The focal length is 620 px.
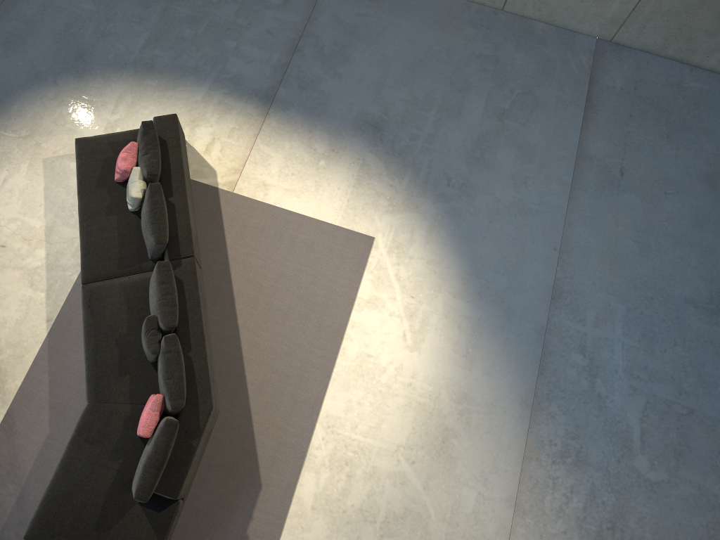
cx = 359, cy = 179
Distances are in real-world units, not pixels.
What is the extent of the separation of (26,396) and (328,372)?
8.91ft

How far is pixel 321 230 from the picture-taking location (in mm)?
6396

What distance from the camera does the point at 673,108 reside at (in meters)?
7.38

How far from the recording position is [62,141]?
21.7 feet

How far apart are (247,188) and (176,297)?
1.58m

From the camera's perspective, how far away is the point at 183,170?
599 cm

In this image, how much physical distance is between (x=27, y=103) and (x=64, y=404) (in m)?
3.27

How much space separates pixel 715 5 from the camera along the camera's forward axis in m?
6.79

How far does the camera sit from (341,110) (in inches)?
277

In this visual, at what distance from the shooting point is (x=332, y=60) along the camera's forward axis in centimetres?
730

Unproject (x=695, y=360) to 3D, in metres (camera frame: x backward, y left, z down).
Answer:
(-6.13, -3.33, 1.79)

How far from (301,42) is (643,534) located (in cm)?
606

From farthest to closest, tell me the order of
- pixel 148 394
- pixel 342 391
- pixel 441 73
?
pixel 441 73 → pixel 342 391 → pixel 148 394

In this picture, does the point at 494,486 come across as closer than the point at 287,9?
Yes

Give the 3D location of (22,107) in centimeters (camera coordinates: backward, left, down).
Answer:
(-674, 369, -79)

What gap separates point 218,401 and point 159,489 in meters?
0.84

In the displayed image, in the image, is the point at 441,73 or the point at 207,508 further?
the point at 441,73

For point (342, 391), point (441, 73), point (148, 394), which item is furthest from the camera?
point (441, 73)

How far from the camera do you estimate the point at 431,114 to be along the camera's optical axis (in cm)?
709

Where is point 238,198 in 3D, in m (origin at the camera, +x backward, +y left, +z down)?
(-6.48, 1.28, 0.20)

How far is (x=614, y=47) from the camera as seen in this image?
7.70 m

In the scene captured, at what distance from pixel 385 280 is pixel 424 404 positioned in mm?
1226

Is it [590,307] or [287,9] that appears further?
[287,9]
